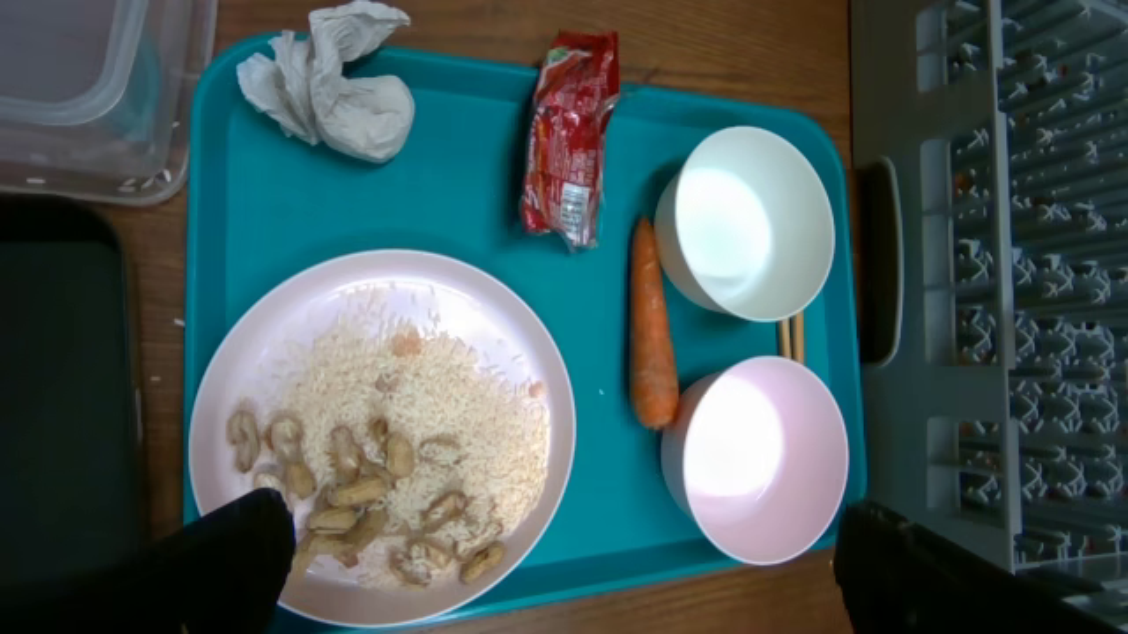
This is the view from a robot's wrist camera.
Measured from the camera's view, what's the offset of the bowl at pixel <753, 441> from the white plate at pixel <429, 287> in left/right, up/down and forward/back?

195mm right, 96mm down, 66mm forward

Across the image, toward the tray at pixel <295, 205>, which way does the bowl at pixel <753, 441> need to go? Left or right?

left

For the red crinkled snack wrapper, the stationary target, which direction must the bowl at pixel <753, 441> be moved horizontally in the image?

left

